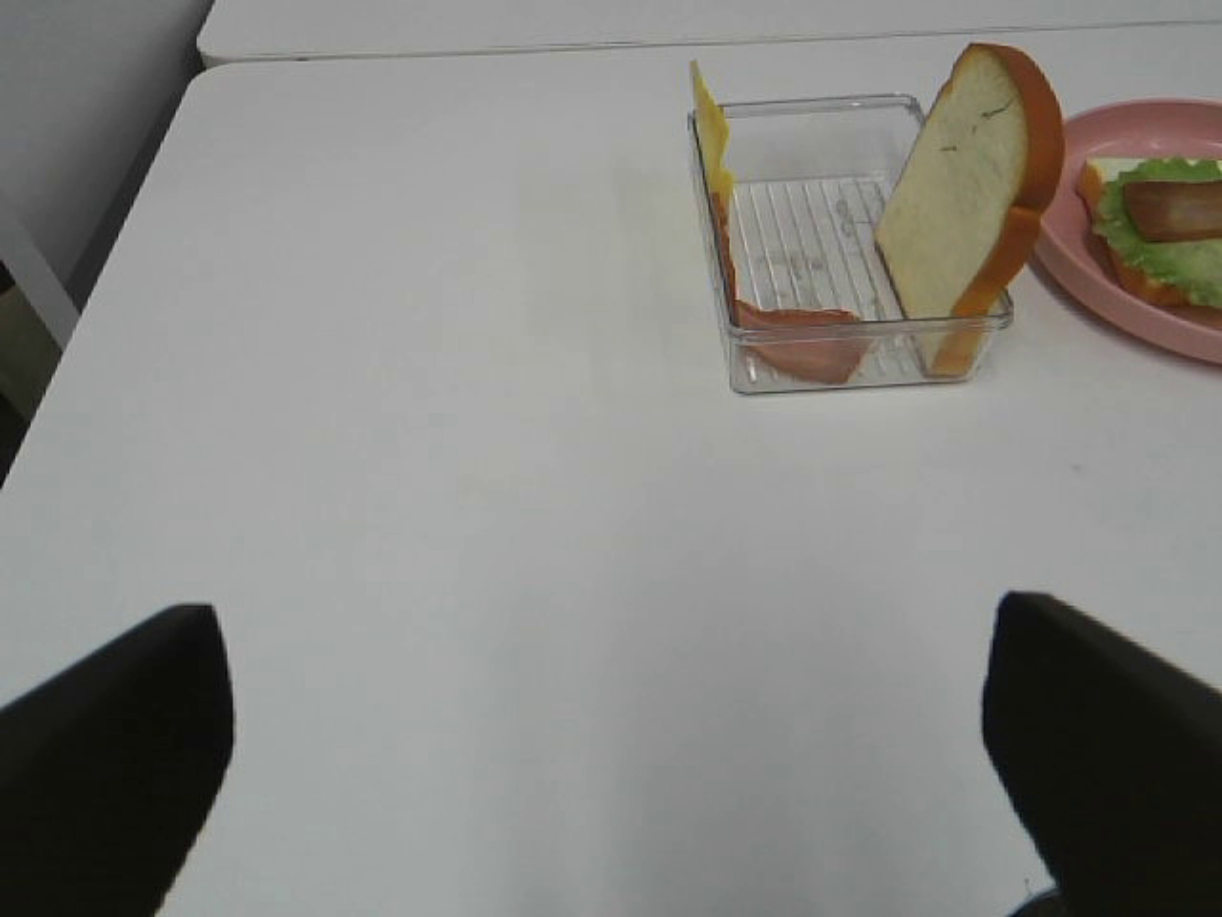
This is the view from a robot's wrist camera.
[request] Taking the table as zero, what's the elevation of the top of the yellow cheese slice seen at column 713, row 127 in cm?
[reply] 7.7
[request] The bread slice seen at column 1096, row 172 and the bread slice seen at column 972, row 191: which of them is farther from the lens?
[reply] bread slice seen at column 1096, row 172
